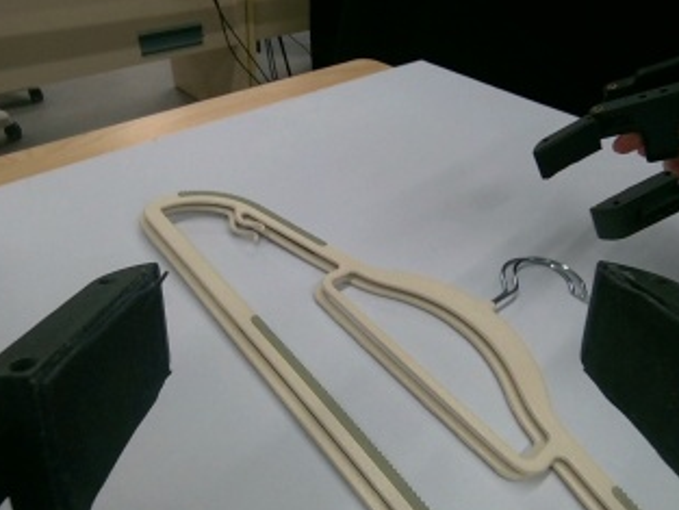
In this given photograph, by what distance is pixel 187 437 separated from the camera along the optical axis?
21.8cm

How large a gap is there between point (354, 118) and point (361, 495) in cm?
38.7

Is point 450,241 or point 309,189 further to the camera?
point 309,189

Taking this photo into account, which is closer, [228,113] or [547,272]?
[547,272]

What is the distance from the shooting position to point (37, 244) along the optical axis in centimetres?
31.6

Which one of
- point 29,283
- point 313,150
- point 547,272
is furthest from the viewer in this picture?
point 313,150

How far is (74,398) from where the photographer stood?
6.6 centimetres

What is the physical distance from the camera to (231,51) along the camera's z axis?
157.9cm

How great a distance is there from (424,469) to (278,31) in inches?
67.32

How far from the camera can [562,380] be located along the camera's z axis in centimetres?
25.8

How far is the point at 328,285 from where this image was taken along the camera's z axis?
0.295m

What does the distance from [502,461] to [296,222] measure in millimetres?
210

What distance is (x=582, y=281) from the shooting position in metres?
0.321

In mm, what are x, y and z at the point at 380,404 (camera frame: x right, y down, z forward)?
(21, 76, 238)

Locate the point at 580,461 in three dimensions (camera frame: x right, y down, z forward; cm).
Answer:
(11.2, 9.6, 22.0)

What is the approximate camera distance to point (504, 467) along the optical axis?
0.710 ft

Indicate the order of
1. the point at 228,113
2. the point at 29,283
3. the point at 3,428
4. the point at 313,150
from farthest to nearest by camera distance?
the point at 228,113, the point at 313,150, the point at 29,283, the point at 3,428

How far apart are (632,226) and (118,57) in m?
1.474

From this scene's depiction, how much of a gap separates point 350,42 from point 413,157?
1.093 meters

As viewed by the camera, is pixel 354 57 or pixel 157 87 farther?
pixel 157 87

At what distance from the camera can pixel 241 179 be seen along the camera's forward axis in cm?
39.4

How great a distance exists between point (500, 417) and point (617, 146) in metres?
0.192

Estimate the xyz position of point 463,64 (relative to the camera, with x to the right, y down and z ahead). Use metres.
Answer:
(0.297, -0.461, 1.141)
